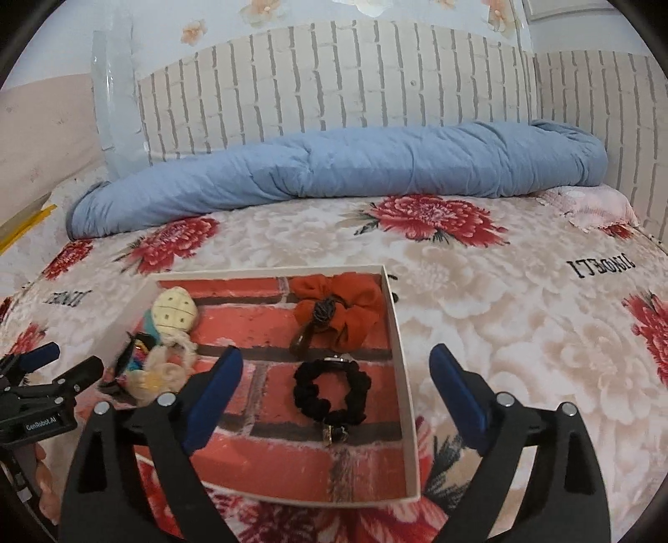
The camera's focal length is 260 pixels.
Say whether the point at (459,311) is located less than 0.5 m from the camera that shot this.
yep
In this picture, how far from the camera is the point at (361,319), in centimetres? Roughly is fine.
The camera is 23 cm from the point at (361,319).
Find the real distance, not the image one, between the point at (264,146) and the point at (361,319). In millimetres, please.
My estimate is 600 mm.
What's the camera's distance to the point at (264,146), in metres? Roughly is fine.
Depth: 0.63 m.
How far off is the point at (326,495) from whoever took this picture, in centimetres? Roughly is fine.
I'd say 12 cm.
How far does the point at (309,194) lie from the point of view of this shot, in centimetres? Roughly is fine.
Looks like 60 cm.
